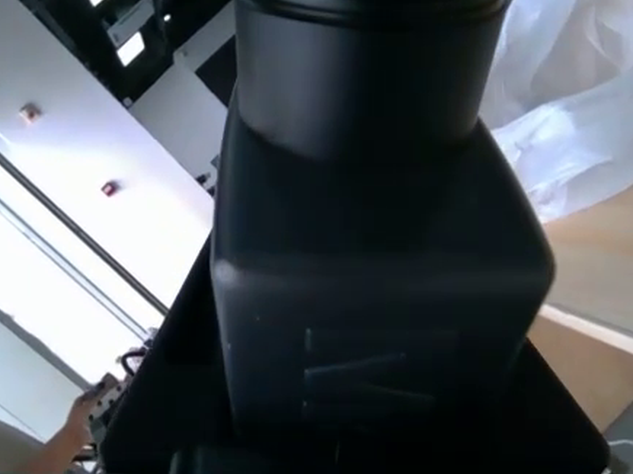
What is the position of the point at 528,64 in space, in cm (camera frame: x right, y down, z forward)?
(21.1, -17.1, 48.1)

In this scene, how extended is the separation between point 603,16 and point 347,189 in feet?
1.790

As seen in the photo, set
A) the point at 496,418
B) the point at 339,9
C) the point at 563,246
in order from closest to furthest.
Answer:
the point at 339,9 < the point at 496,418 < the point at 563,246

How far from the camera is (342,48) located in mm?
53

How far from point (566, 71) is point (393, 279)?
1.756 ft

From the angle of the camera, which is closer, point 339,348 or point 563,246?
point 339,348

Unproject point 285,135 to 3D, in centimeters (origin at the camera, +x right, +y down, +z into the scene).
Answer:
(-0.4, -1.3, 6.1)

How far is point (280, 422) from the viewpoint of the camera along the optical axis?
67mm

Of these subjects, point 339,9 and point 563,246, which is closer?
point 339,9

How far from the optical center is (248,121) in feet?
0.214

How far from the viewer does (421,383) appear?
0.204ft

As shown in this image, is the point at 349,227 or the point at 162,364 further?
the point at 162,364

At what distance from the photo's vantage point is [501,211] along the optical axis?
0.057m

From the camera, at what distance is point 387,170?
6.1 cm

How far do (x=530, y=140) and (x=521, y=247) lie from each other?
10.90 inches

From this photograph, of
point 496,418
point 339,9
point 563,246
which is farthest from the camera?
point 563,246

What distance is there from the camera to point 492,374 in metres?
0.062

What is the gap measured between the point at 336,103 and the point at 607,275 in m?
0.347

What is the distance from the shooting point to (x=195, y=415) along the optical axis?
2.75 inches

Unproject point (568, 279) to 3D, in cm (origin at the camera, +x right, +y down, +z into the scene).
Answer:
(19.0, 3.3, 36.6)

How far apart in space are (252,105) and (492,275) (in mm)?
37

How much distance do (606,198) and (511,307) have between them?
40.5cm

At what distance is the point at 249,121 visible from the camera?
0.065m
